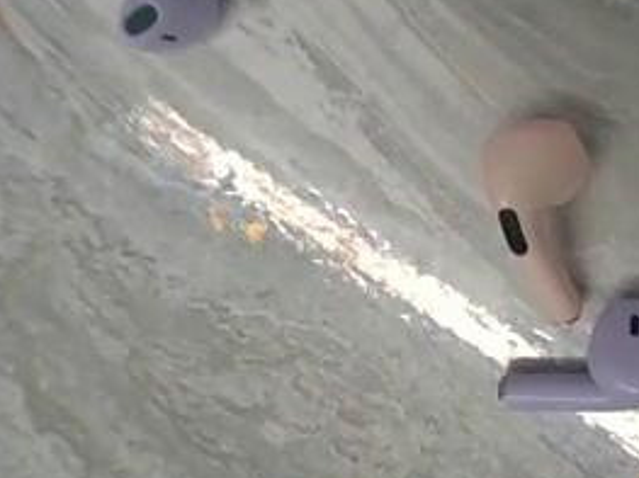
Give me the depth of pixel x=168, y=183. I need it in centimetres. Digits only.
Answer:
17.6
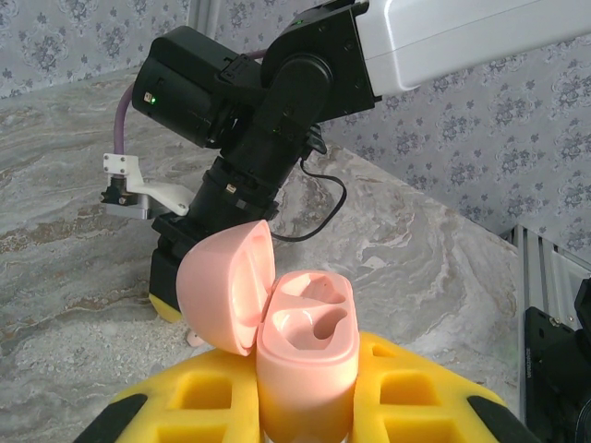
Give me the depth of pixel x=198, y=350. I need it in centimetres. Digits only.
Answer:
31.6
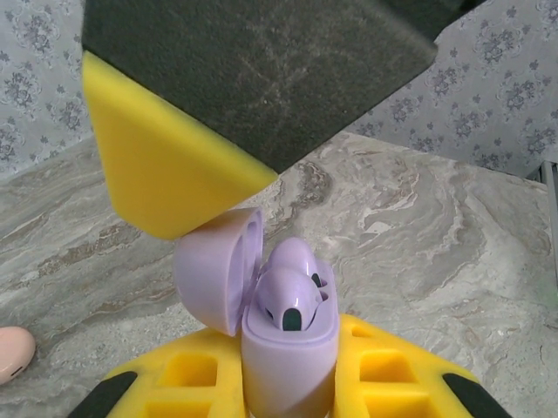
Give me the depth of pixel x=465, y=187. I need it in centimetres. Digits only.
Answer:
51.0
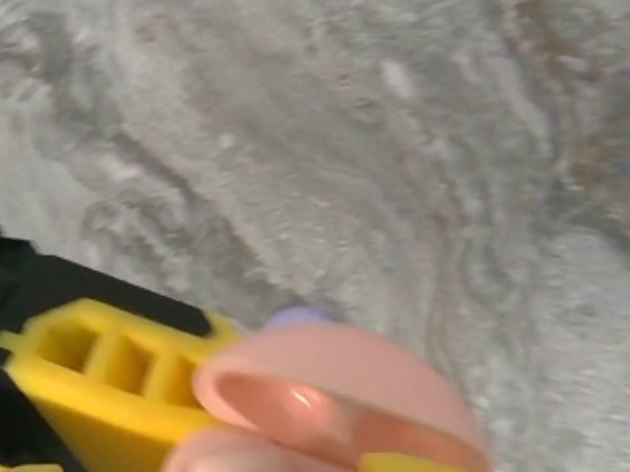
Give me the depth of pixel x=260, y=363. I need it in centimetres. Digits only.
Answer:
11.1
